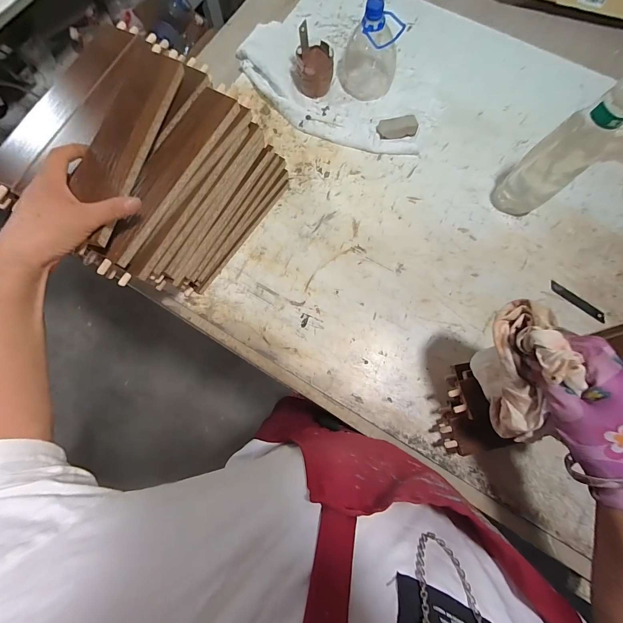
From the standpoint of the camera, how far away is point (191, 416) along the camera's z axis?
1415 mm

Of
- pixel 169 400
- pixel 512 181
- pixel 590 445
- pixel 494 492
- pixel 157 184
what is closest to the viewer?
pixel 590 445

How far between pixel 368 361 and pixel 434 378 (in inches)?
4.29

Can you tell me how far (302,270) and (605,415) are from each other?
0.416m

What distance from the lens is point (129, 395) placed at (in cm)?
143.0

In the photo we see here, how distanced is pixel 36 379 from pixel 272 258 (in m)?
0.358

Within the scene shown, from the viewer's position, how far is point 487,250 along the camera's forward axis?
0.550 m

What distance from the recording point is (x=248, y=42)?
2.164 ft

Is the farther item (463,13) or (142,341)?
(142,341)

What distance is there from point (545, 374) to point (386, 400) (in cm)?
23.9

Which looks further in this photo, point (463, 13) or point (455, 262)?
point (463, 13)

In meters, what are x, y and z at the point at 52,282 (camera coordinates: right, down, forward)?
(-1.202, -0.133, 1.448)

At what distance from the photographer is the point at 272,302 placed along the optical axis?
53.0cm

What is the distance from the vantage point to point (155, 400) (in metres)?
1.434

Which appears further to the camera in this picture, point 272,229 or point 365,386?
point 272,229

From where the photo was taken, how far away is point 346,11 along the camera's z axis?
68.7 centimetres

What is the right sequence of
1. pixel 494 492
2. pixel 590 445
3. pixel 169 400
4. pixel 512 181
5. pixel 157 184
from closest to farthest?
pixel 590 445 < pixel 157 184 < pixel 494 492 < pixel 512 181 < pixel 169 400

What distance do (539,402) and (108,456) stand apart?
5.365 feet

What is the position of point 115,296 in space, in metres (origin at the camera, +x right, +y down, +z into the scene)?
(-0.924, -0.073, 1.470)

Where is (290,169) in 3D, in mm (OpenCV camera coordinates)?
(-41, -269, 593)

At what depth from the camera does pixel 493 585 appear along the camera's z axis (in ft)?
0.720

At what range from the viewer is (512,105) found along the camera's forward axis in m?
0.623

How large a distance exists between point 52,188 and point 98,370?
1.422m
